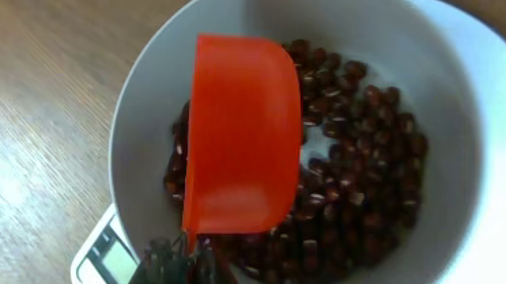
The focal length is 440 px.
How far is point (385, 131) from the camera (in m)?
0.16
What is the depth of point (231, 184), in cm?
10.7
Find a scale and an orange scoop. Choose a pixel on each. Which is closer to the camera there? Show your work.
Scale: at (105, 261), depth ~ 23.6 cm
Orange scoop: at (244, 112), depth ~ 10.8 cm
Comparison: 10.8 < 23.6
Closer to the camera: orange scoop
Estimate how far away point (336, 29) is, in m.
0.16
